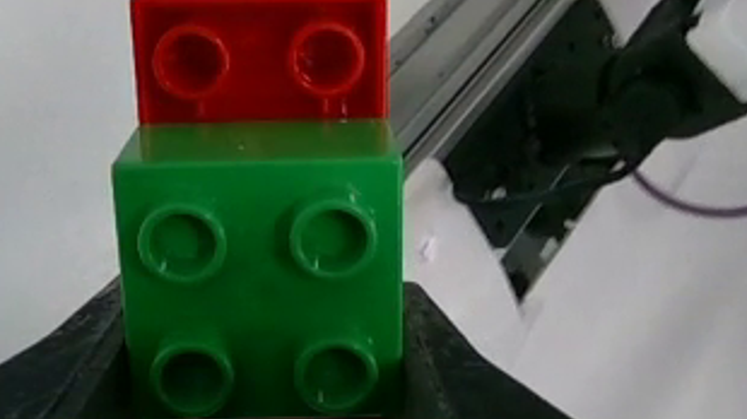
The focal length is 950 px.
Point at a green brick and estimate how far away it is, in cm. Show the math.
Position in the image: (256, 229)
Edge pixels: (255, 123), (261, 417)
Span in pixels = √((261 - 255)² + (417 - 123)²) = 294 px
Physical span ≈ 3.6 cm
Distance from the camera = focal length · physical span / span in pixels = 950 · 3.6 / 294 = 11.6 cm
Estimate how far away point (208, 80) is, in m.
0.119
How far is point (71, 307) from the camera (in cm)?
42.2
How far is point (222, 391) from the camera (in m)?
0.111
